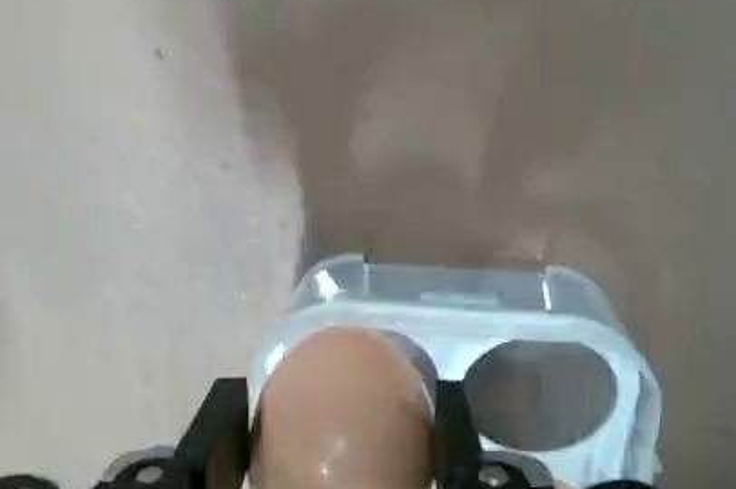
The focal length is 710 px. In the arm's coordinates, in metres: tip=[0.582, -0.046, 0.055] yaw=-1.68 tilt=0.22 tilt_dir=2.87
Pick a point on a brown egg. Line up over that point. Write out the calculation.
Brown egg: at (339, 415)
Where the gripper would land: (343, 413)
Error right in the image ~ 0.002 m
Error up in the image ~ 0.010 m
Image right, in the arm's axes = (cos(yaw), sin(yaw)) = (cos(-1.68), sin(-1.68)) = (-0.109, -0.994)
Image up, in the arm's axes = (-sin(yaw), cos(yaw)) = (0.994, -0.109)
Move = error right * image right + error up * image up = 0.002 * (-0.109, -0.994) + 0.010 * (0.994, -0.109) = (0.010, -0.003) m
Target = tip + move = (0.582, -0.046) + (0.010, -0.003) = (0.592, -0.049) m
Distance to move = sqrt(0.010**2 + (-0.003)**2) = 0.010 m
Lined up already (within 0.02 m)? 0.010 < 0.02, so yes
